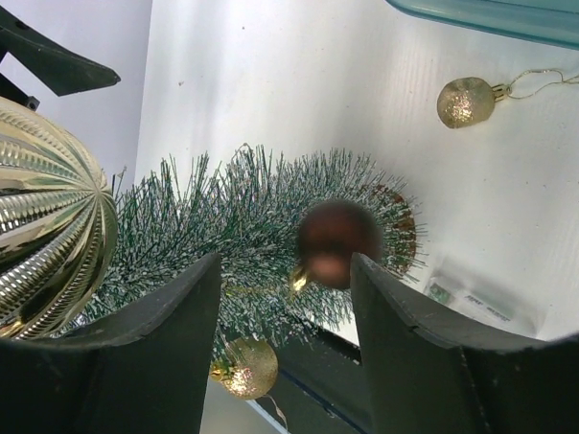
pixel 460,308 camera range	27.7 centimeters
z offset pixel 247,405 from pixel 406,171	14.9 centimeters
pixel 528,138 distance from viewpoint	25.5 centimeters
